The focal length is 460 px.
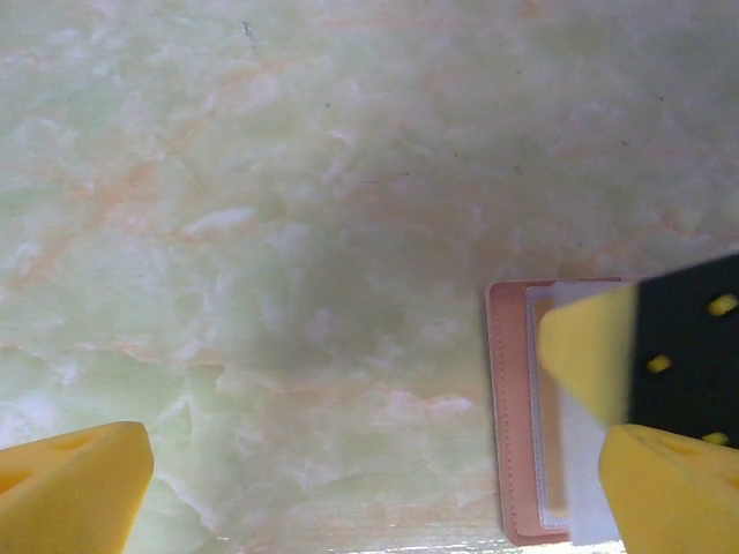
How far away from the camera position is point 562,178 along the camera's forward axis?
0.205 metres

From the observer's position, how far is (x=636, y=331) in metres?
0.099

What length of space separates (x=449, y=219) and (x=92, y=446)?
6.17 inches

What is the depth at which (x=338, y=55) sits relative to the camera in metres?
0.207

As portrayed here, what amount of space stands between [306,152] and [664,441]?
16.7 cm

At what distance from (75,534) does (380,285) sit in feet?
0.449

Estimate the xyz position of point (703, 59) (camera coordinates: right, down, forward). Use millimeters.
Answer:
(161, -105, 217)

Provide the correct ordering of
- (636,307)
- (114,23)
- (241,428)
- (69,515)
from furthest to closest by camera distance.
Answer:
1. (114,23)
2. (241,428)
3. (636,307)
4. (69,515)

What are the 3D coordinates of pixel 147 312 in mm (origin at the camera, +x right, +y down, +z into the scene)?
(-92, 15, 187)

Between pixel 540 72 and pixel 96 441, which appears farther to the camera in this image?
pixel 540 72

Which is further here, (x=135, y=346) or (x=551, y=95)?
(x=551, y=95)

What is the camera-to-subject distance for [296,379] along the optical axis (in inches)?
7.33

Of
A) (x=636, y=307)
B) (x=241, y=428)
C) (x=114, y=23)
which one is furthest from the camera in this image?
(x=114, y=23)

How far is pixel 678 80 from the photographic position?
21.5 cm

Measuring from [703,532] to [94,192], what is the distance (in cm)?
22.2

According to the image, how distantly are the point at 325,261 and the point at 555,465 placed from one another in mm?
128

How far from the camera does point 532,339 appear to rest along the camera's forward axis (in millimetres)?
193

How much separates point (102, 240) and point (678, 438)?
0.205m

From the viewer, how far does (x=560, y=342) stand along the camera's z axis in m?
0.127

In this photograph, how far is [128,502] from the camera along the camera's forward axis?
0.285 ft

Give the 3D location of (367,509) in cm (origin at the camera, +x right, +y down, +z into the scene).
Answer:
(-0.1, 9.3, 18.1)

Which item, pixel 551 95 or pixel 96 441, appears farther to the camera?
pixel 551 95

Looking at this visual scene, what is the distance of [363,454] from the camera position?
0.602 feet
